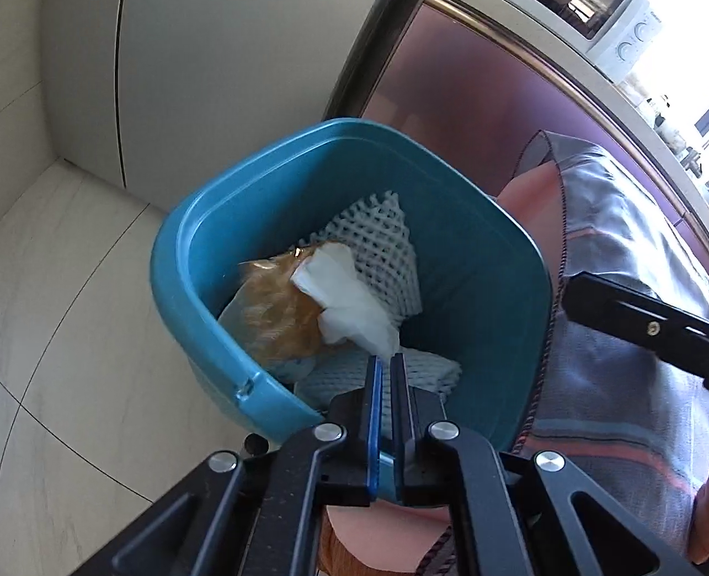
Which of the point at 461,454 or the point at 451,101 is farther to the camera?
the point at 451,101

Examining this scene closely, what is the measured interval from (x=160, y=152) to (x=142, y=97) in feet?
0.478

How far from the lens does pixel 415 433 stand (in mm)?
81

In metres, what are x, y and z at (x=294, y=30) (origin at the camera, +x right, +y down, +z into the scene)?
(-0.102, -0.386, 0.401)

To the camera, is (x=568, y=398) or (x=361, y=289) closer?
(x=568, y=398)

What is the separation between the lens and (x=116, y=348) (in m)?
0.652

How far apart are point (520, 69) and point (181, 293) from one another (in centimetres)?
58.2

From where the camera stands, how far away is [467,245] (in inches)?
9.51

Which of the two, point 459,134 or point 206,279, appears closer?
point 206,279

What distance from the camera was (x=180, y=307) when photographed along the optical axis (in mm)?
113

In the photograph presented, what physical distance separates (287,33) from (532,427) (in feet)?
1.841

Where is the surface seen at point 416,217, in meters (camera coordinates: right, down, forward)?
(0.047, -0.053, 0.251)

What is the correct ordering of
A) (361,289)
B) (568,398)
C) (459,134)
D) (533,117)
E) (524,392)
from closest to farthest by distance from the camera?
(568,398) → (524,392) → (361,289) → (533,117) → (459,134)

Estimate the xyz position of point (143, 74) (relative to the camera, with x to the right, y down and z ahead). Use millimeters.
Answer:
(-448, -427, 494)

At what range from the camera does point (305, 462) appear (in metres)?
0.069

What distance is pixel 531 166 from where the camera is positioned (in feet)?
1.375

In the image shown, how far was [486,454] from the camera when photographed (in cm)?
6.8

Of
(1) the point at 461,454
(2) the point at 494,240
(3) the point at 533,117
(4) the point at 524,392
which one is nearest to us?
(1) the point at 461,454

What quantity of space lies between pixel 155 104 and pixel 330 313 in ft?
2.158

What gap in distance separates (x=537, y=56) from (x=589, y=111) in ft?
0.456

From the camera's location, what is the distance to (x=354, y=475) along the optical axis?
0.230 feet

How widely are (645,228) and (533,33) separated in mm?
391

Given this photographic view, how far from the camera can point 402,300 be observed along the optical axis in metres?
0.274
